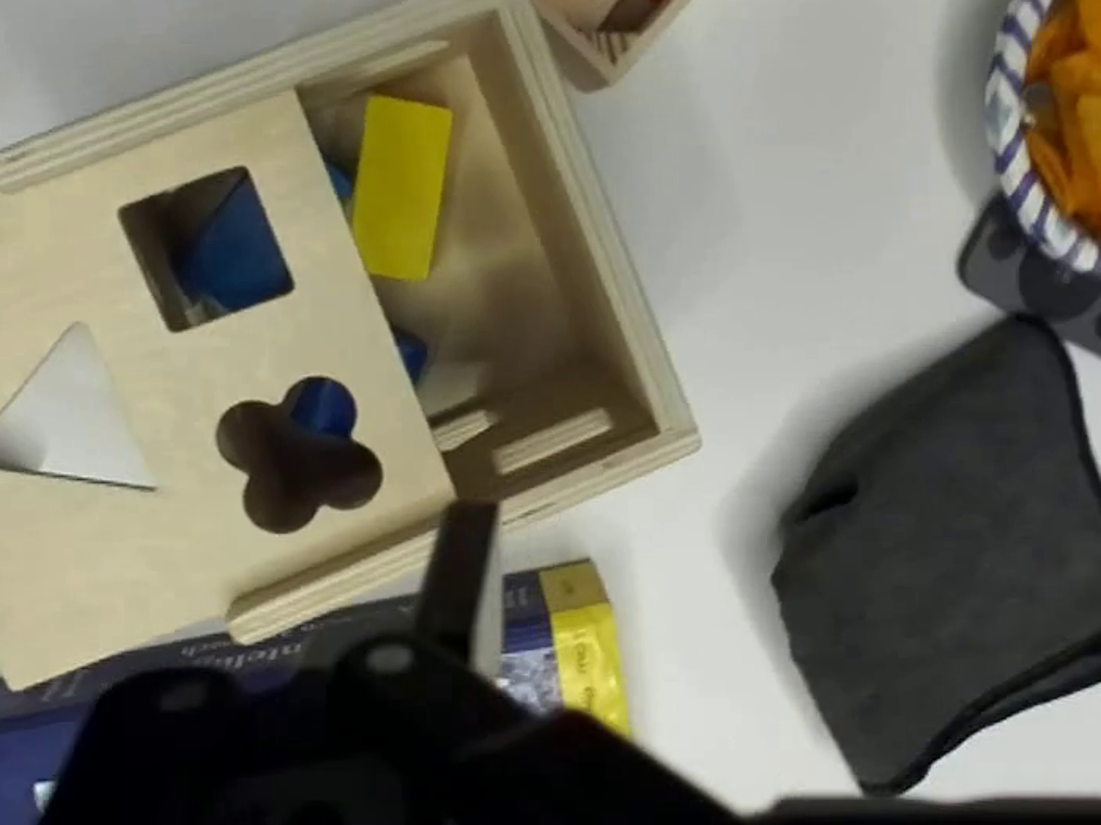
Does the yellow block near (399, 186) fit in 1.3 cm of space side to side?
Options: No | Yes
No
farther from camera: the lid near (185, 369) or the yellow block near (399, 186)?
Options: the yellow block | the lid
the yellow block
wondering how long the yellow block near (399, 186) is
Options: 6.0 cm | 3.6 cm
6.0 cm
